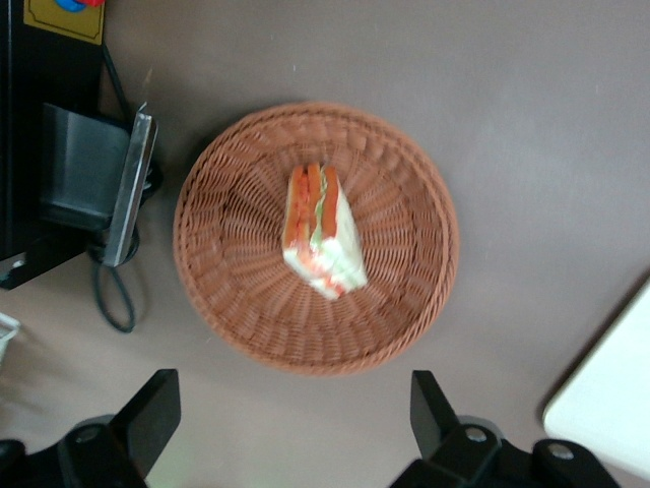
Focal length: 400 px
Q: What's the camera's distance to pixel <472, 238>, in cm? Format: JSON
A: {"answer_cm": 44}
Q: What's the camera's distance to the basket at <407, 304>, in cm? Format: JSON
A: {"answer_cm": 44}
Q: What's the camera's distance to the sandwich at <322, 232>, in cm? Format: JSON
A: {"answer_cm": 32}
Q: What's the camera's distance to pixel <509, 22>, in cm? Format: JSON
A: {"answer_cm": 37}
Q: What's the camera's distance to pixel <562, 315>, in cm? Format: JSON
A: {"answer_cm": 47}
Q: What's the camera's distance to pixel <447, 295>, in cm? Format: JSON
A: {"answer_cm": 41}
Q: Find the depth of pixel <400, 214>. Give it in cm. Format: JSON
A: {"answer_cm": 42}
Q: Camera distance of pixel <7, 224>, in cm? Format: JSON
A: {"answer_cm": 34}
